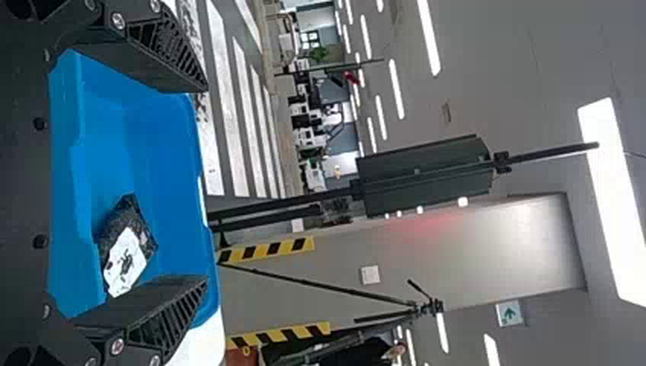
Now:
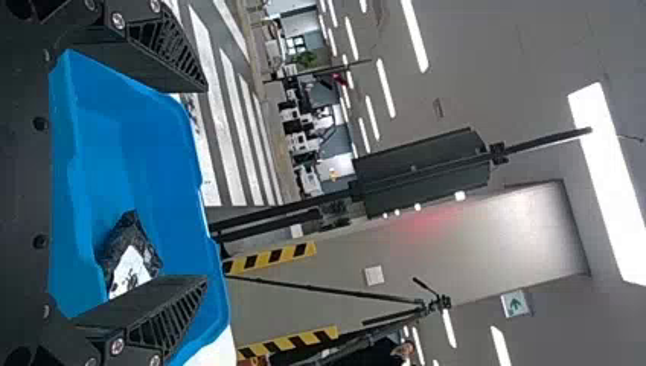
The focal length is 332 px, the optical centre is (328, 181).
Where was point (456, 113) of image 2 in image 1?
[463, 119]
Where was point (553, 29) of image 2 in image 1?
[568, 41]
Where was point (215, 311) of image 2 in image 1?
[207, 298]
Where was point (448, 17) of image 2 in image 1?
[464, 21]
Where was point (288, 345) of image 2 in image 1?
[281, 337]
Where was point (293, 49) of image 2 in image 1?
[306, 44]
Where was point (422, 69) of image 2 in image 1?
[434, 72]
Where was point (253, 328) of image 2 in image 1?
[247, 318]
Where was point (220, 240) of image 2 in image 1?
[220, 229]
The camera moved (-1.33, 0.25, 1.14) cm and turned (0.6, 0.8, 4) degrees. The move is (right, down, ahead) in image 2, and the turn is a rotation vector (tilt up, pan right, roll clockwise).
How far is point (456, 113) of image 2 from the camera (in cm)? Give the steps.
In image 1: (463, 119)
Lens distortion: small
Without the rotation = (463, 119) rotated by (-0.6, -0.8, -4) degrees = (453, 114)
Shift in x = 453 − 456 = -3 px, too small to triangulate
Depth by eye ≈ 404.3 cm
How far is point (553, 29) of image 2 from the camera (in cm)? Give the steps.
In image 1: (568, 41)
Lens distortion: small
Without the rotation = (568, 41) rotated by (-0.6, -0.8, -4) degrees = (550, 30)
Shift in x = 550 − 553 = -3 px, too small to triangulate
Depth by eye ≈ 223.6 cm
